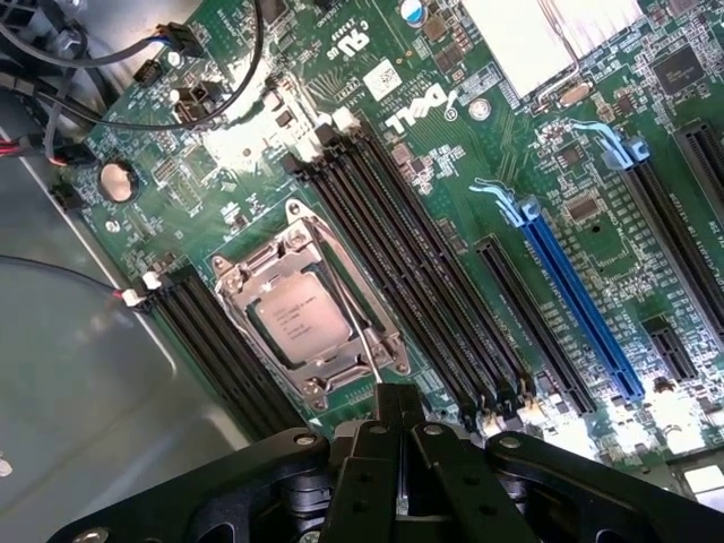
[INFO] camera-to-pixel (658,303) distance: 18.1 cm
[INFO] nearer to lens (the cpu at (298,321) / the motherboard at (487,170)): the motherboard
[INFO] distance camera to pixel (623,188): 17.2 cm
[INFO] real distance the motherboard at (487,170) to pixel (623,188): 5.2 cm
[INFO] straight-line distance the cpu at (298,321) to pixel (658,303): 16.1 cm
